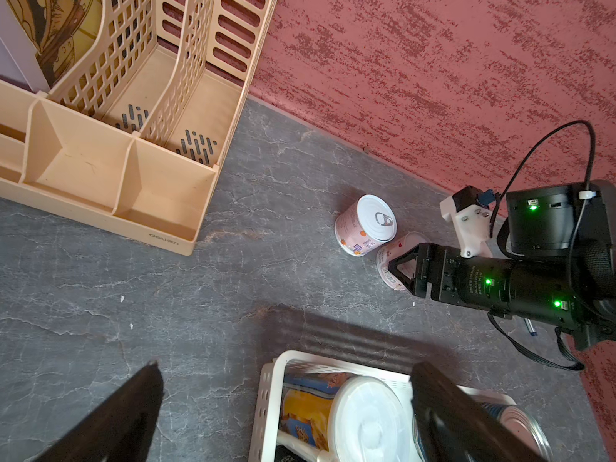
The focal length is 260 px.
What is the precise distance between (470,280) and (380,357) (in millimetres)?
159

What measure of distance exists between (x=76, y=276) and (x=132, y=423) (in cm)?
25.7

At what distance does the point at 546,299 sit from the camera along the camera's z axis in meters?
0.26

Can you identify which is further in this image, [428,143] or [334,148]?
[428,143]

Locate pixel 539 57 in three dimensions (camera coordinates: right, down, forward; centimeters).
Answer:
(35.7, -25.3, 43.4)

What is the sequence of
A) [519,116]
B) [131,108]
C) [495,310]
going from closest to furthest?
[495,310] → [131,108] → [519,116]

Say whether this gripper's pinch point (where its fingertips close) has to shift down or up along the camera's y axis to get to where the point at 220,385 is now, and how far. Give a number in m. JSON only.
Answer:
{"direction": "down", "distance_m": 0.108}

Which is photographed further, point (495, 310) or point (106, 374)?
point (495, 310)

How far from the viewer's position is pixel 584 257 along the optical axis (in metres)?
0.24

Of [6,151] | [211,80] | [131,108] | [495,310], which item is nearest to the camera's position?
[6,151]

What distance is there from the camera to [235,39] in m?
0.40

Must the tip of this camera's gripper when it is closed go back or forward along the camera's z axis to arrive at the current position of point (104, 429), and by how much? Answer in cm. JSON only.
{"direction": "back", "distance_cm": 3.3}

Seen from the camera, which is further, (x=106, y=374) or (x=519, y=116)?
(x=519, y=116)

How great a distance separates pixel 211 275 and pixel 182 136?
0.20 metres

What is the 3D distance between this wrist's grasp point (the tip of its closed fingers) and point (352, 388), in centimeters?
12.1

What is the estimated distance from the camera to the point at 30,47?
0.681 ft

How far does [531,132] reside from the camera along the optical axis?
0.55 meters

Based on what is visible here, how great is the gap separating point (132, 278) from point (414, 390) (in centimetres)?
29.2

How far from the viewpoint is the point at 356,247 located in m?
0.42

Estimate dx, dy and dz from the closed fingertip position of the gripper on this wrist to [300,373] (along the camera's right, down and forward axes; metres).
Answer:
(-0.001, 0.093, 0.184)

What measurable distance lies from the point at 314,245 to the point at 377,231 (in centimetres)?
9.6

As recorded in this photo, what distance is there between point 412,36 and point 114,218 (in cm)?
47.7

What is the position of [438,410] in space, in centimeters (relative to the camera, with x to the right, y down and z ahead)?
(3.9, 5.1, 8.3)

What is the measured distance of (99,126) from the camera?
22.7 centimetres

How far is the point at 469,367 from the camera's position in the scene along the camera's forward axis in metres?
0.46

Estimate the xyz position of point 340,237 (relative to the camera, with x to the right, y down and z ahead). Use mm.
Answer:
(50, 10, 429)

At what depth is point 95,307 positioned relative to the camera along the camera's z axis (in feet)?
0.81
